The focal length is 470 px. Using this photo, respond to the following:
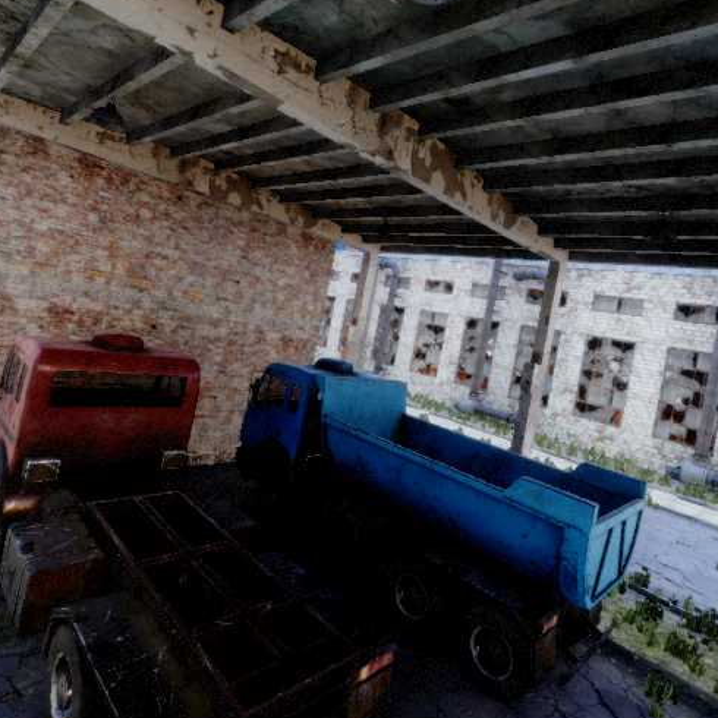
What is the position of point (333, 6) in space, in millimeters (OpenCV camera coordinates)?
(-263, -3700, 4625)

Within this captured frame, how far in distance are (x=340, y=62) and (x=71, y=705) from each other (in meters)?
7.60

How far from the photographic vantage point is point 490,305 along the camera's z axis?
31945 millimetres

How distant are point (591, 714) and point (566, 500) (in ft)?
11.4

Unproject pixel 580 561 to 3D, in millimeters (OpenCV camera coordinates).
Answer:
(3021, 2711, 6414)

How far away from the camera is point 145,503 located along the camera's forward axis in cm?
787

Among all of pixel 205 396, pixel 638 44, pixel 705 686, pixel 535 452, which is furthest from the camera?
pixel 535 452

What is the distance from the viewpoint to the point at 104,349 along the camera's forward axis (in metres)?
8.90

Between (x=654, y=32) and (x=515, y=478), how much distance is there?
26.6 feet

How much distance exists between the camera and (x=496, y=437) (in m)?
26.9

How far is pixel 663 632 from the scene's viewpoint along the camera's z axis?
981cm

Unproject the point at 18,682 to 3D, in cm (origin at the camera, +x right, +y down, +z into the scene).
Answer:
(-413, 390, 642)

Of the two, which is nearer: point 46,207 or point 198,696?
point 198,696

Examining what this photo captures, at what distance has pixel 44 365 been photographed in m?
8.00

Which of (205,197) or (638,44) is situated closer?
(638,44)

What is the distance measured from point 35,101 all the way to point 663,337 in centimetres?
2880

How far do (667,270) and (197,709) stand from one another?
29070 mm

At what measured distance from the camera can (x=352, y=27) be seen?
4.94 metres

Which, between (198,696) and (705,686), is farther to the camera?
(705,686)

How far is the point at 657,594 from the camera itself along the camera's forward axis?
11.1 m

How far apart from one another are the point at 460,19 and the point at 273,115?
478cm

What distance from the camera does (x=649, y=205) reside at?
25.3ft

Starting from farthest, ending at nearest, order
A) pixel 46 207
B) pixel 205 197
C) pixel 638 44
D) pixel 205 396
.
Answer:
pixel 205 396 > pixel 205 197 > pixel 46 207 > pixel 638 44
